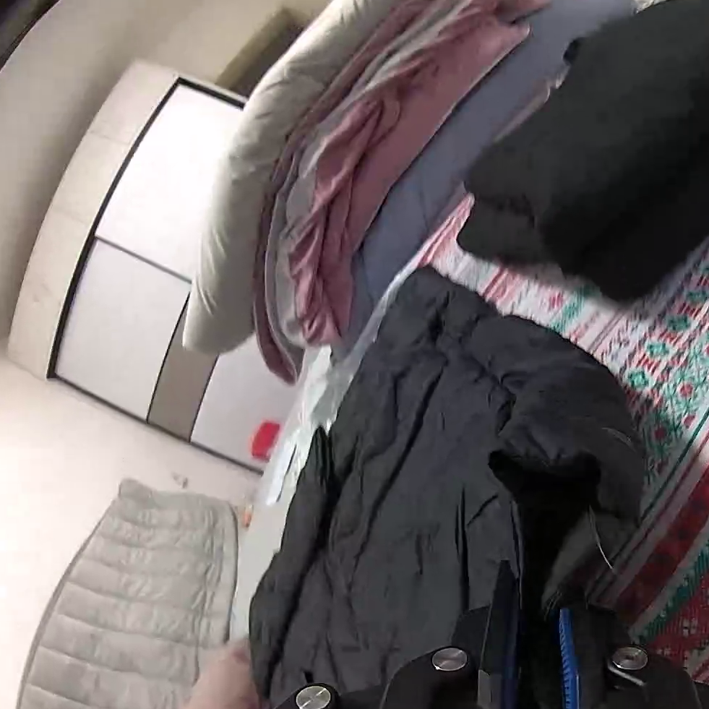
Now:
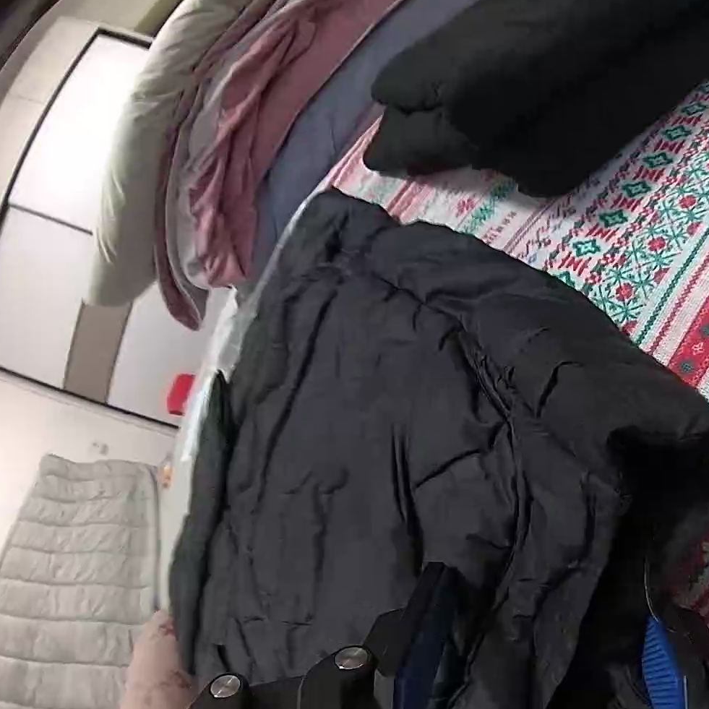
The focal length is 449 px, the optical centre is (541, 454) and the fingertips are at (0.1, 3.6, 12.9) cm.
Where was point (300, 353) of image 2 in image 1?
[409, 422]
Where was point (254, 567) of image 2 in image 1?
[352, 603]
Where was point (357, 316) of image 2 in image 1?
[453, 393]
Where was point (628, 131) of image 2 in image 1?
[691, 239]
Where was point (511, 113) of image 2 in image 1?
[592, 231]
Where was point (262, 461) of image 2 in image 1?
[369, 511]
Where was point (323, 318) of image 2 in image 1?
[431, 395]
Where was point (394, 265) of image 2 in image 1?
[486, 350]
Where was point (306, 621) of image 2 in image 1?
[399, 648]
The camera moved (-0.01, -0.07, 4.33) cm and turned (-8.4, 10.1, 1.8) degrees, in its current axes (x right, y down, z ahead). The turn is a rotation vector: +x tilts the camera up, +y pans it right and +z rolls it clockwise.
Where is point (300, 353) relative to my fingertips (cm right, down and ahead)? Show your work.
In image 1: (409, 422)
Lens distortion: too large to triangulate
Depth by eye ≈ 25.5 cm
Right of the camera ≈ -15.6 cm
Down from the camera ≈ -6.5 cm
From the fingertips = (right, down, depth) − fingertips = (-15.6, -6.5, 25.5) − (0.1, 3.6, 12.9) = (-15.7, -10.1, 12.6) cm
Is that point where the fingertips would close? no
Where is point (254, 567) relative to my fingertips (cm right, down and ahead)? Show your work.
In image 1: (352, 603)
Lens distortion: large, but it has little effect on this depth
With the camera's turn undone = (352, 603) rotated by (8.4, -10.1, -1.8) degrees = (265, 550)
Disparity in y = 550 − 567 = -17 px
Pixels from centre = 550 − 454 = 96 px
Depth = (focal length × move down − pixels from centre × move ahead) / disparity = (449 × (-0.07) − 96 × 4.33) / (-17) = (-31.43 − 415.68) / (-17) = -447.11 / (-17) = 26.3 cm
Right of the camera ≈ -20.3 cm
Down from the camera ≈ 8.0 cm
From the fingertips = (right, down, depth) − fingertips = (-20.3, 8.0, 26.3) − (0.1, 3.6, 12.9) = (-20.4, 4.4, 13.4) cm
Is that point where the fingertips would close? no
